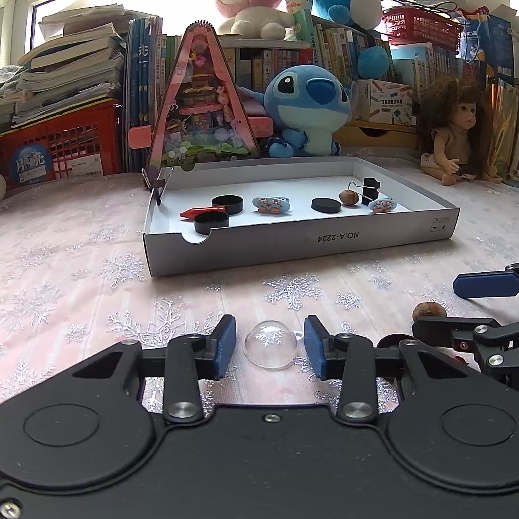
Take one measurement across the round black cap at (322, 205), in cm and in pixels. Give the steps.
Actual span ≈ 3.3 cm
Endpoints: (311, 205), (340, 205)
Span in the image = 340 - 311 = 29 px
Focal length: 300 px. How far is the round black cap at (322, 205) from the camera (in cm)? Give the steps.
Depth = focal length × actual span / span in the image = 300 × 3.3 / 29 = 34.1 cm
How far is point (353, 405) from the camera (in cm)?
6.2
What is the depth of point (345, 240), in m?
0.239
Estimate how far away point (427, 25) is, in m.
0.506
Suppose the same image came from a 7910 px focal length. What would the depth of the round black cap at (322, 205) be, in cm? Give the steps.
Depth = focal length × actual span / span in the image = 7910 × 3.3 / 29 = 900.1 cm
